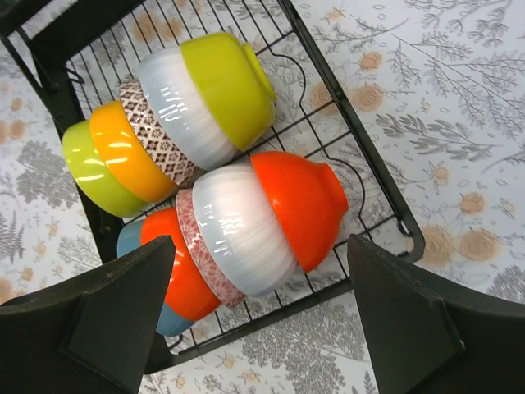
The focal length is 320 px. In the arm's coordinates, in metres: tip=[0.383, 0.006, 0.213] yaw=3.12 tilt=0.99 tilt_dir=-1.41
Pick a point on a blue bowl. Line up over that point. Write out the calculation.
Blue bowl: pixel (128, 242)
Where the gripper would land: (293, 237)
Gap right in the image ≈ -0.144 m
Gap up in the image ≈ -0.004 m
Image right, in the arm's axes = (cos(yaw), sin(yaw)) = (cos(3.12), sin(3.12)) = (-1.000, 0.022)
Image up, in the arm's axes = (-sin(yaw), cos(yaw)) = (-0.022, -1.000)
Move = gap right × image right + gap up × image up = -0.144 × (-1.000, 0.022) + (-0.004) × (-0.022, -1.000) = (0.144, 0.001) m
New position = tip + move = (0.383, 0.006) + (0.144, 0.001) = (0.527, 0.007) m
Length of the move = √(0.144² + 0.001²) = 0.144 m
Lined up to begin with (within 0.02 m)? 0.144 ≥ 0.02, so no
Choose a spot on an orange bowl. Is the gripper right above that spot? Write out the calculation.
Orange bowl: pixel (303, 189)
Where the gripper would land: (293, 237)
Gap right in the image ≈ 0.007 m
Gap up in the image ≈ 0.036 m
Image right, in the arm's axes = (cos(yaw), sin(yaw)) = (cos(3.12), sin(3.12)) = (-1.000, 0.022)
Image up, in the arm's axes = (-sin(yaw), cos(yaw)) = (-0.022, -1.000)
Move = gap right × image right + gap up × image up = 0.007 × (-1.000, 0.022) + 0.036 × (-0.022, -1.000) = (-0.008, -0.036) m
New position = tip + move = (0.383, 0.006) + (-0.008, -0.036) = (0.375, -0.030) m
Length of the move = √((-0.008)² + (-0.036)²) = 0.037 m
Lined up (within 0.02 m)? 0.037 ≥ 0.02, so no
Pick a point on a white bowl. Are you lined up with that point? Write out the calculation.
White bowl: pixel (243, 235)
Where the gripper would land: (293, 237)
Gap right in the image ≈ -0.034 m
Gap up in the image ≈ 0.002 m
Image right, in the arm's axes = (cos(yaw), sin(yaw)) = (cos(3.12), sin(3.12)) = (-1.000, 0.022)
Image up, in the arm's axes = (-sin(yaw), cos(yaw)) = (-0.022, -1.000)
Move = gap right × image right + gap up × image up = -0.034 × (-1.000, 0.022) + 0.002 × (-0.022, -1.000) = (0.034, -0.003) m
New position = tip + move = (0.383, 0.006) + (0.034, -0.003) = (0.417, 0.003) m
Length of the move = √(0.034² + (-0.003)²) = 0.034 m
Lined up (within 0.02 m)? 0.034 ≥ 0.02, so no
